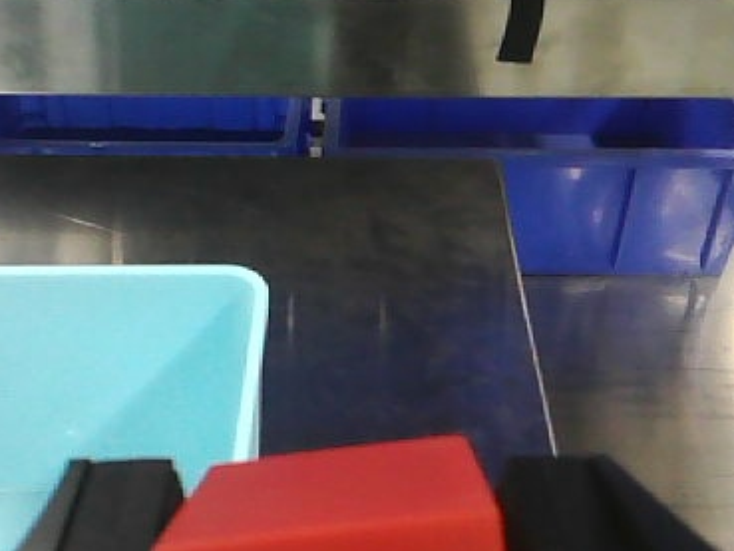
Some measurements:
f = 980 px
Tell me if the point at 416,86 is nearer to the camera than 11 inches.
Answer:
no
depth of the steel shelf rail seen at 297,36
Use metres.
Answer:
approx. 0.511 metres
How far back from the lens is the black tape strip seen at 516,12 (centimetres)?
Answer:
approx. 50.3 centimetres
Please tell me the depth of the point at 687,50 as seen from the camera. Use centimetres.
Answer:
approx. 51.5 centimetres
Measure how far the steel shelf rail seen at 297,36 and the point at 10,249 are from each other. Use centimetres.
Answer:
approx. 18.5 centimetres
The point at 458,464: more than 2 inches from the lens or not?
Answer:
yes
